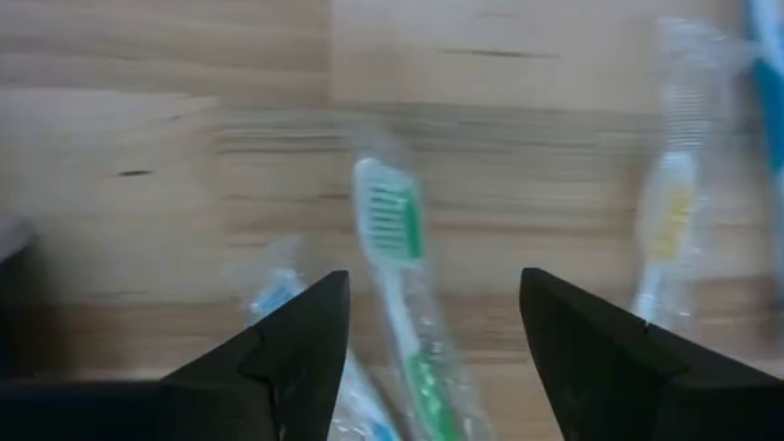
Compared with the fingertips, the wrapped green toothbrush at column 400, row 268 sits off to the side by 10 mm to the left.
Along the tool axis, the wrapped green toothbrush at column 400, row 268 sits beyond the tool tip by 23 mm.
